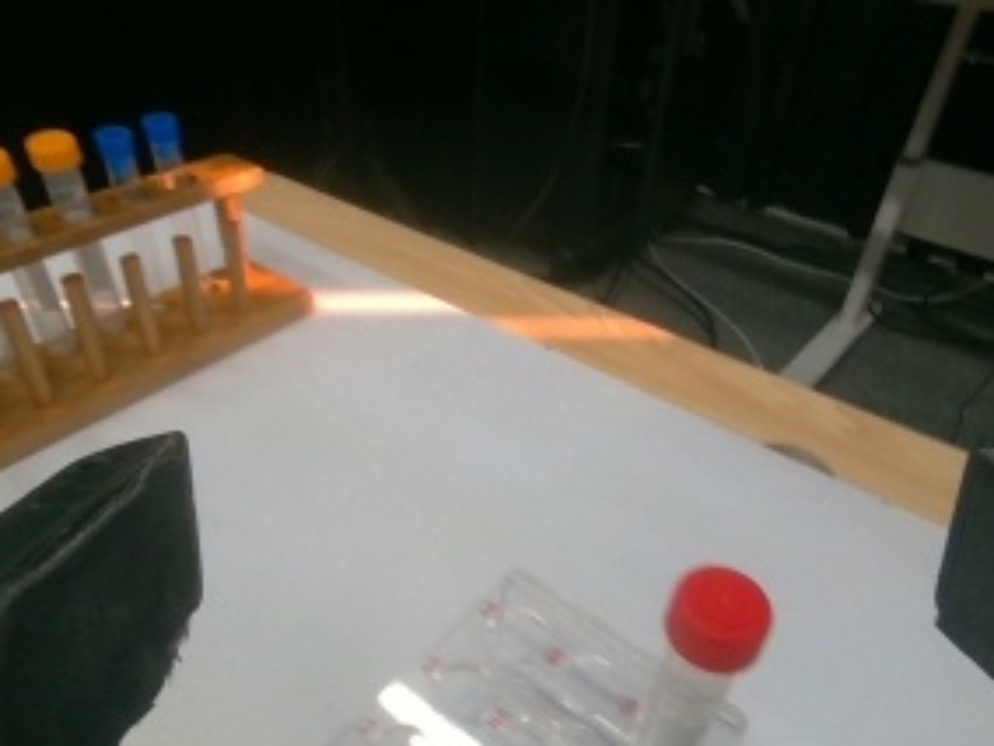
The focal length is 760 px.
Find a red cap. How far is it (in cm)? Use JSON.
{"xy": [719, 618], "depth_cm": 15.5}
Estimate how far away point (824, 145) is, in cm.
196.2
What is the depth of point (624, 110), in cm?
155.6
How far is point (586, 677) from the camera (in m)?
0.206
